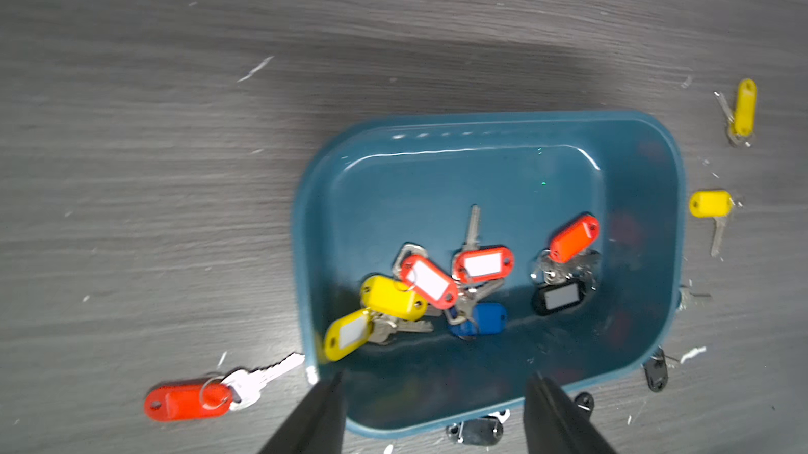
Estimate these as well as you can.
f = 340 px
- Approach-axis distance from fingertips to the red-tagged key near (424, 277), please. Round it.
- The forward offset of the red-tagged key near (424, 277) from the gripper's fingertips along the gripper's axis is 13 centimetres.
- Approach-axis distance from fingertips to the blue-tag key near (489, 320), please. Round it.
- The forward offset of the blue-tag key near (489, 320) from the gripper's fingertips along the gripper's axis is 13 centimetres.
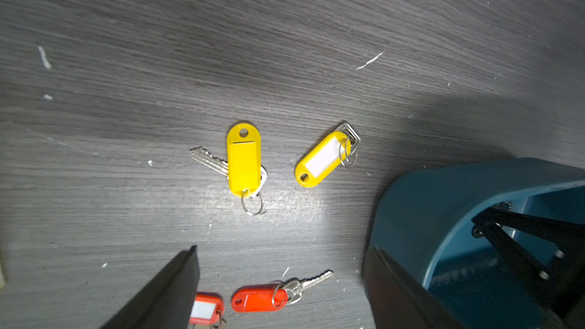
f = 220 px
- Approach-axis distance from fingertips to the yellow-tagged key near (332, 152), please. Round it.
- The forward offset of the yellow-tagged key near (332, 152) from the gripper's fingertips along the gripper's axis is 8 centimetres.
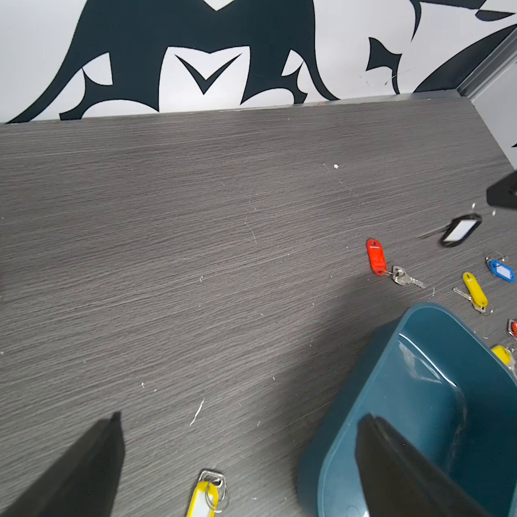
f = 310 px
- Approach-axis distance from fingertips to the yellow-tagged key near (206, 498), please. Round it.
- The forward offset of the yellow-tagged key near (206, 498) from the gripper's fingertips along the gripper's axis is 9 centimetres.
